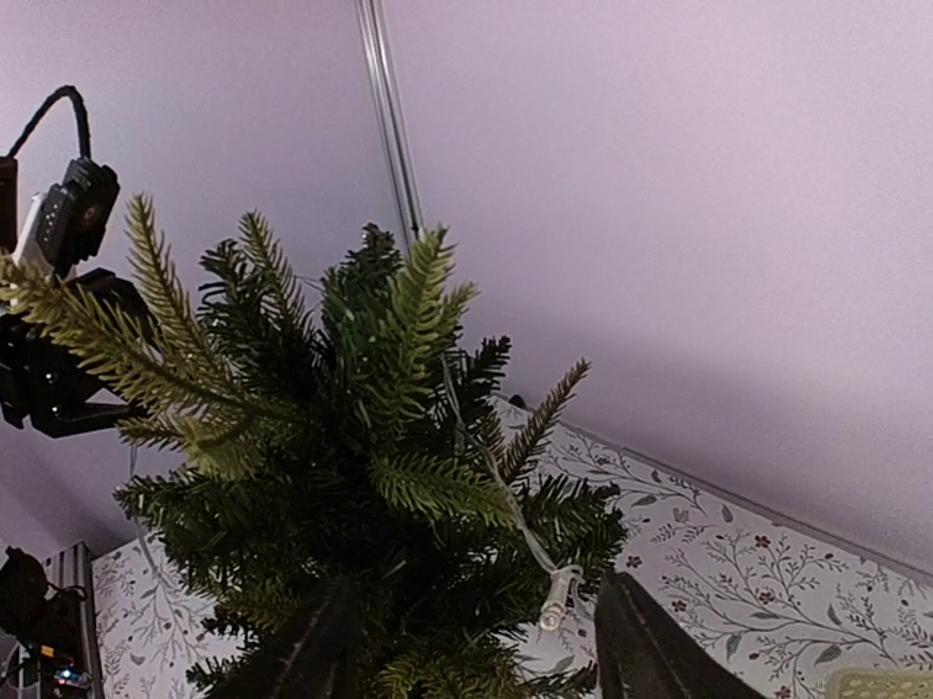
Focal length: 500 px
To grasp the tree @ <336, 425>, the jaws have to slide left.
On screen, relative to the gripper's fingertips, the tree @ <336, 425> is higher.
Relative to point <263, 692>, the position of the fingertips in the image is higher.
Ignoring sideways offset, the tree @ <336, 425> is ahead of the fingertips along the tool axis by 3.7 in.
